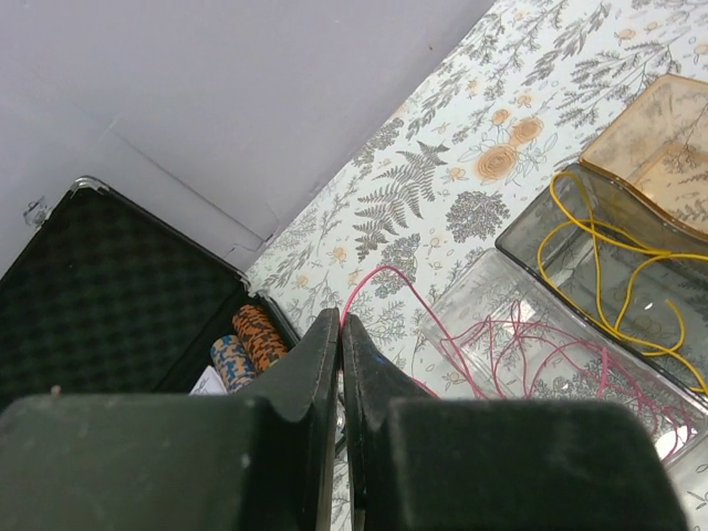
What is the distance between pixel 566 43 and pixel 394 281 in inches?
11.66

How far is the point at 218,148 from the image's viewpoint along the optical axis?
19.39 inches

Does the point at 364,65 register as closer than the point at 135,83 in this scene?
No

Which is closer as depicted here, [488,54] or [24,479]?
[24,479]

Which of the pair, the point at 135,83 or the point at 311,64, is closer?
the point at 135,83

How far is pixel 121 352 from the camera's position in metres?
0.49

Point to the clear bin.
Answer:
(470,299)

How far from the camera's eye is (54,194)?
43.8cm

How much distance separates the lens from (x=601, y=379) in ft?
0.96

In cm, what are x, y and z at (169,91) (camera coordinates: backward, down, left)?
(-43.5, -18.0, 17.8)

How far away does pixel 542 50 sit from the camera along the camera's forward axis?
0.45 m

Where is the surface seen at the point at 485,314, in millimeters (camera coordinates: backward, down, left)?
(-363, 38, -117)

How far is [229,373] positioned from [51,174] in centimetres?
26.8

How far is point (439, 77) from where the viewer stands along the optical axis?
52.6 centimetres

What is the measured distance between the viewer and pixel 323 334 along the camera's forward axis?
0.379ft

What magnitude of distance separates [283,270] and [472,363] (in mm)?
277

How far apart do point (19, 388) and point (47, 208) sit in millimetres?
203

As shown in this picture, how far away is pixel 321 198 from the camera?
0.57 metres
